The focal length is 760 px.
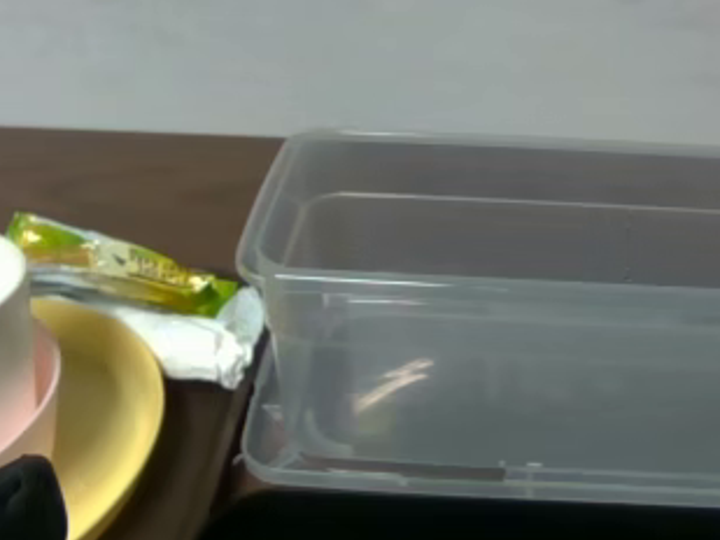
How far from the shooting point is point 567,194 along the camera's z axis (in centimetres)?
36.2

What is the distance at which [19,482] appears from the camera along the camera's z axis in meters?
0.095

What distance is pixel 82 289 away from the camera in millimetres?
400

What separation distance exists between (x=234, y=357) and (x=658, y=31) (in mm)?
409

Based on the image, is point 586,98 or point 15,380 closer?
point 15,380

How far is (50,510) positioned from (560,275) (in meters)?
0.318

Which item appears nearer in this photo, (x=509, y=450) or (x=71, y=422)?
(x=509, y=450)

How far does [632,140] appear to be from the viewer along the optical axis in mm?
592

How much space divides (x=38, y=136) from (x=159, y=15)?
0.461 ft

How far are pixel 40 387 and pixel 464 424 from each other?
16.5 centimetres

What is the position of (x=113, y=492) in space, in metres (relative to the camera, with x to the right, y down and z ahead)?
(-0.089, 0.081, 0.287)

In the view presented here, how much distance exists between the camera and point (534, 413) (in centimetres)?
29.6

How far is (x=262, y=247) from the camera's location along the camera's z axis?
0.940 ft

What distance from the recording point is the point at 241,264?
27.3cm

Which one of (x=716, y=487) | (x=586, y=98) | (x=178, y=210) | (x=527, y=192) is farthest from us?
(x=586, y=98)

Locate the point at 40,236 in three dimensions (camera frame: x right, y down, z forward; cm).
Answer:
(-16.7, -1.8, 41.4)

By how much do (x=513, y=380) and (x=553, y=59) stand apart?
1.162 feet

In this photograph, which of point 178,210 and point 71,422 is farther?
point 178,210

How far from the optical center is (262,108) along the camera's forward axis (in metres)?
0.607

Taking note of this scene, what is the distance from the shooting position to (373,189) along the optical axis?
36.9 centimetres

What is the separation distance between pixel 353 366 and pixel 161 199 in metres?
0.284

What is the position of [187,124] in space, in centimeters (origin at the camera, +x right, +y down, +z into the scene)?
(-13.7, -11.8, 62.0)

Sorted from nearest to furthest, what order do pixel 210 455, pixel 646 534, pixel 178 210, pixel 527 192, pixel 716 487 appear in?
pixel 646 534 → pixel 716 487 → pixel 210 455 → pixel 527 192 → pixel 178 210
